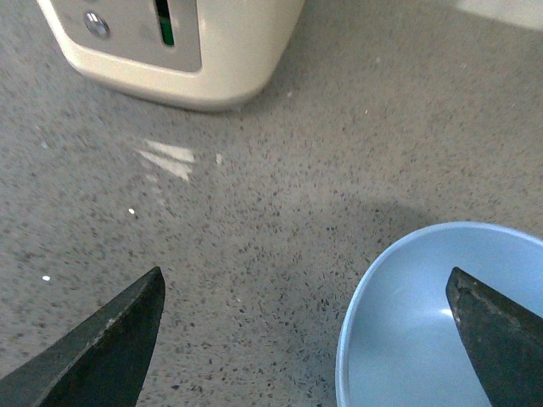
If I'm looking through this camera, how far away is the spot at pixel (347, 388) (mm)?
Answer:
The depth is 108mm.
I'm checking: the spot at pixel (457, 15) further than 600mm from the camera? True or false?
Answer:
False
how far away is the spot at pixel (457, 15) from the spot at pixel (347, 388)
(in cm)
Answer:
Straight line: 41cm.
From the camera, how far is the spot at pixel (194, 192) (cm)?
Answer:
About 21cm from the camera.
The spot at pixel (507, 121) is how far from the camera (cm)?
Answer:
Estimated at 28cm.
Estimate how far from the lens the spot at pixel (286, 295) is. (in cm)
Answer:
18cm.
